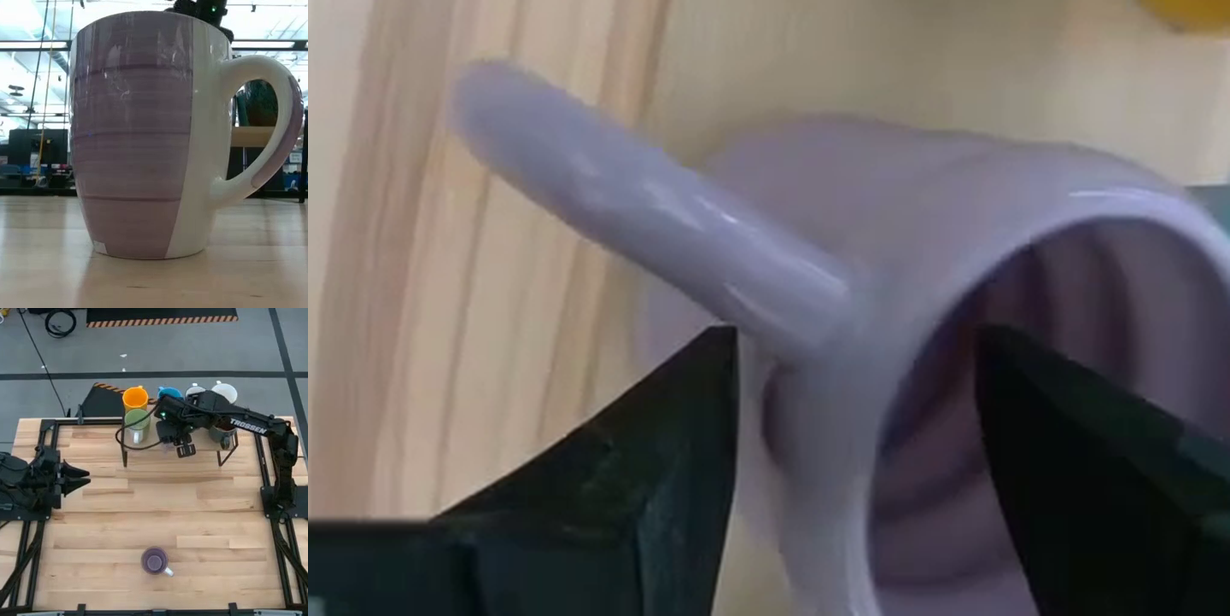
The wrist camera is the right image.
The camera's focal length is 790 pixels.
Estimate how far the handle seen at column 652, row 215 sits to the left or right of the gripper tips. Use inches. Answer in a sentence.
The lateral offset of the handle seen at column 652, row 215 from the gripper fingertips is 1.1 inches to the left.
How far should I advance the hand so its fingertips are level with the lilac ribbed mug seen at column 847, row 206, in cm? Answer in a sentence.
The forward distance from the fingertips along the approach axis to the lilac ribbed mug seen at column 847, row 206 is 1.6 centimetres.
